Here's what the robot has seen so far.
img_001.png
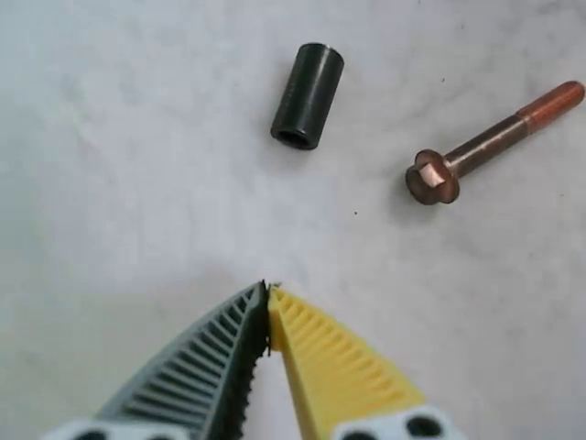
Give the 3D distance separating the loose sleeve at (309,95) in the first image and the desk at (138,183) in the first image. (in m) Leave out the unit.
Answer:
0.069
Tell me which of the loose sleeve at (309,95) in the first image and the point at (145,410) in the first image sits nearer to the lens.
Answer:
point at (145,410) in the first image
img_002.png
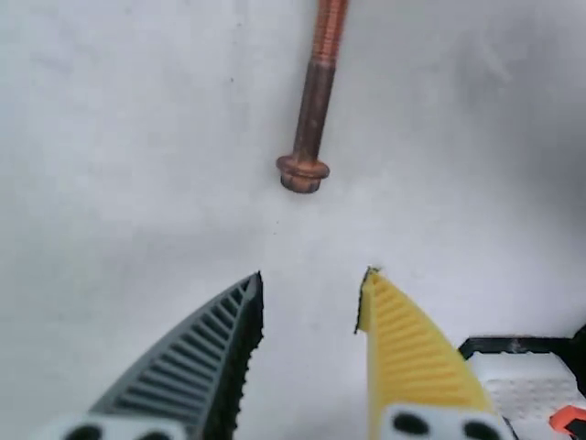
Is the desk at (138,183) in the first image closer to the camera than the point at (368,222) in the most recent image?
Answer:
yes
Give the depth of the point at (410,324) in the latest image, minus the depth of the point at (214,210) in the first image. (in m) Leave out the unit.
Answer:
-0.046
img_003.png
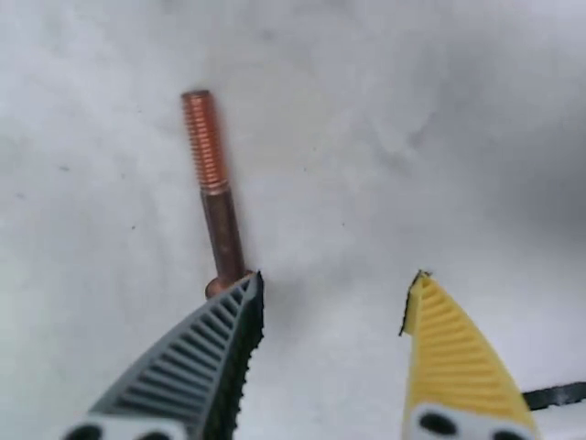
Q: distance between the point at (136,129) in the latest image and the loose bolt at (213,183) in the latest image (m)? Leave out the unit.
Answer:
0.029
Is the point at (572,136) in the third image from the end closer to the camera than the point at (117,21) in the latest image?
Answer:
no
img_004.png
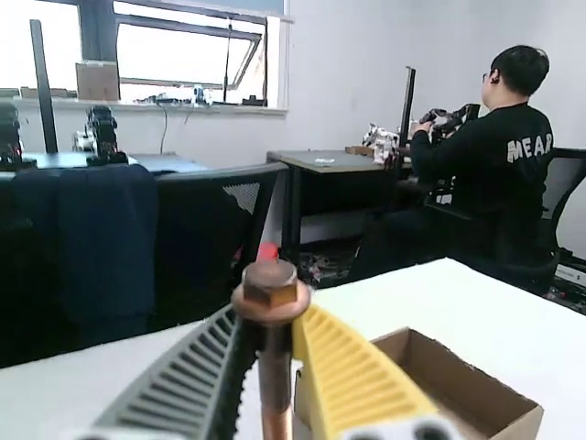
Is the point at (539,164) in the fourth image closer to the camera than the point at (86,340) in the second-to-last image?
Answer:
no
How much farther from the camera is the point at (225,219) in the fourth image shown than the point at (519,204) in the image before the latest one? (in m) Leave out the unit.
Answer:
0.548
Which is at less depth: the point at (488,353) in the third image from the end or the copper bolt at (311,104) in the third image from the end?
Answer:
copper bolt at (311,104) in the third image from the end
